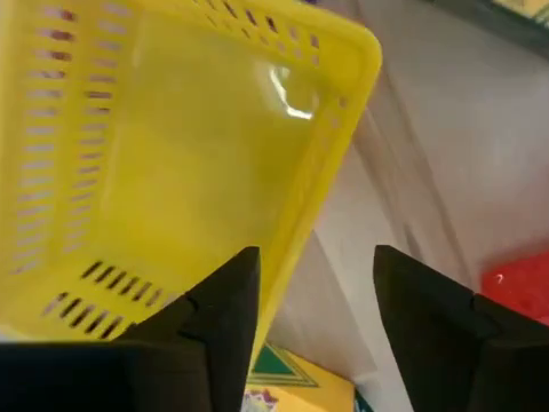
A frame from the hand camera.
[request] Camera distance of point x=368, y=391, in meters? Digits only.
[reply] 0.199
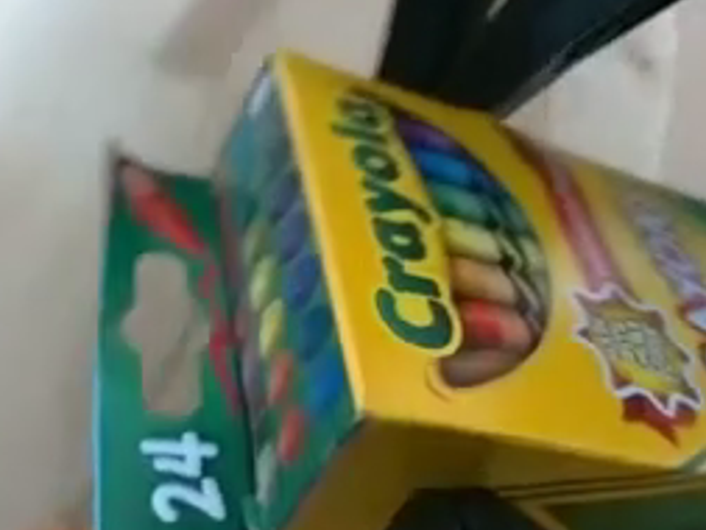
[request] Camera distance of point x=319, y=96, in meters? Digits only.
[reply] 0.133
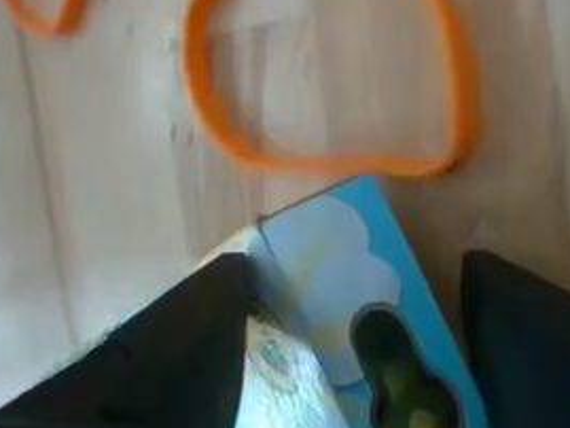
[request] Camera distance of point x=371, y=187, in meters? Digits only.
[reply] 0.104
